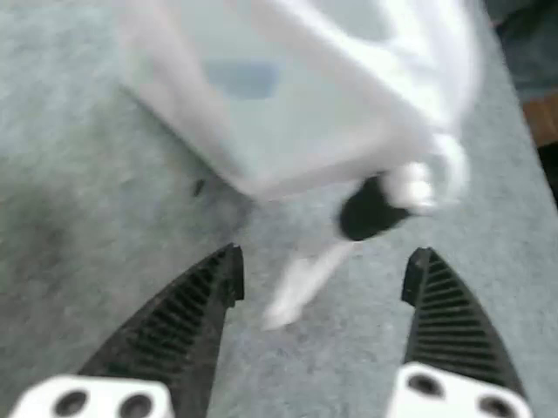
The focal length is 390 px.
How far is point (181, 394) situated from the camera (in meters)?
0.077

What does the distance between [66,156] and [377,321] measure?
0.796 ft

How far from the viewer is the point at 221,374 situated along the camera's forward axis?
0.815 feet

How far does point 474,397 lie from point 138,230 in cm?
21.4

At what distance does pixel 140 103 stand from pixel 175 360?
0.217 m

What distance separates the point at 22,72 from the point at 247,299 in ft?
0.649

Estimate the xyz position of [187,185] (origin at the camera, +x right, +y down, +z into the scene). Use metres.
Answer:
(-0.059, -0.013, 0.266)

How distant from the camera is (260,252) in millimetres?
276

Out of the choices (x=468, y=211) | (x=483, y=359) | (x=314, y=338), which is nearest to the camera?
(x=483, y=359)

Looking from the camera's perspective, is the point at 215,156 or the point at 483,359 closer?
the point at 483,359

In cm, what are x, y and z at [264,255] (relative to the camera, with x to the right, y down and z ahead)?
(-0.7, 3.6, 27.7)

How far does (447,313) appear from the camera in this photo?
0.100 metres

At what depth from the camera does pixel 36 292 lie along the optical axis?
0.220 metres

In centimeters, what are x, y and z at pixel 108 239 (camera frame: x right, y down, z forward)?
(-10.0, 2.1, 24.0)

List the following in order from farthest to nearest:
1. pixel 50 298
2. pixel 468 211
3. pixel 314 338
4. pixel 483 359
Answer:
pixel 468 211 > pixel 314 338 > pixel 50 298 > pixel 483 359

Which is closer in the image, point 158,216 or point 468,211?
point 158,216

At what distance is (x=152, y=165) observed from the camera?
260 mm

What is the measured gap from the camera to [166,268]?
24.9 centimetres

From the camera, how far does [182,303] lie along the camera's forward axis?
0.334ft

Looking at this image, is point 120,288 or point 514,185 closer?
point 120,288

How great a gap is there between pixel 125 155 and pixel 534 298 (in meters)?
0.375

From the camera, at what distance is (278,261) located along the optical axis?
0.280 meters

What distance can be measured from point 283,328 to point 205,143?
135 mm
